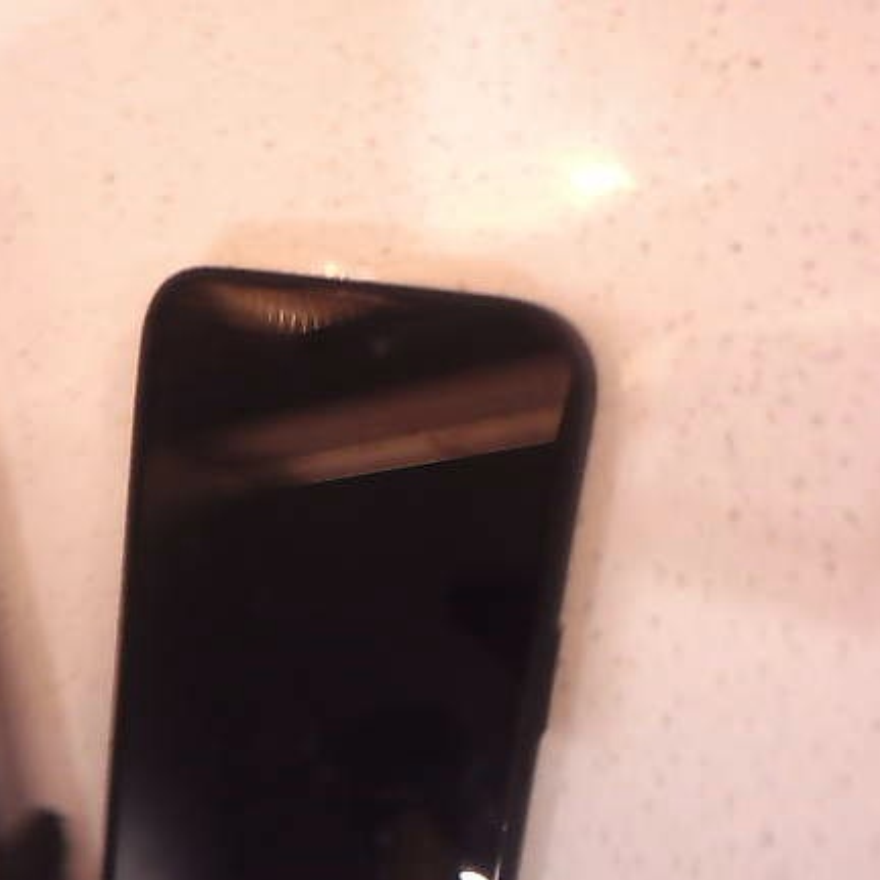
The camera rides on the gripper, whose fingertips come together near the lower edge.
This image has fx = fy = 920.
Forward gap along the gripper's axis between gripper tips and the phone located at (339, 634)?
The phone located at (339, 634): 2.2 inches.
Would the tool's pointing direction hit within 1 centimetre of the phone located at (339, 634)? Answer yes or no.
no
